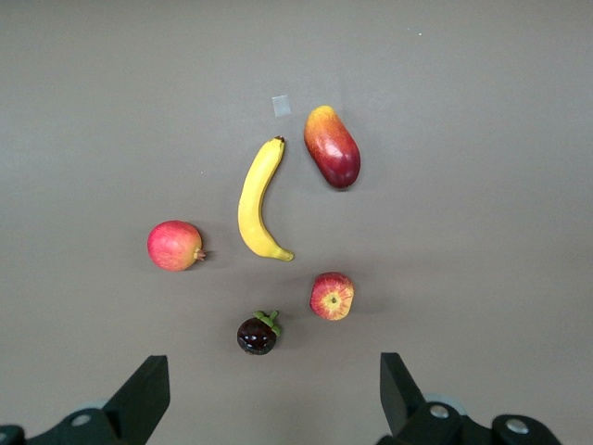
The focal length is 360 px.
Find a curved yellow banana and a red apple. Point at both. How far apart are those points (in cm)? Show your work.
Curved yellow banana: pixel (256, 235), depth ≈ 54.4 cm
Red apple: pixel (332, 294), depth ≈ 52.3 cm
Offset in the image plane ≈ 14.1 cm
Depth offset = 54.4 - 52.3 = 2.1 cm
Straight-line distance = √(offset in the image plane² + depth offset²) = √(14.1² + 2.1²) = 14.3 cm
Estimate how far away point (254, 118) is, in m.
0.552
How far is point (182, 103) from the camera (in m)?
0.554
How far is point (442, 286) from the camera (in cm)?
57.1
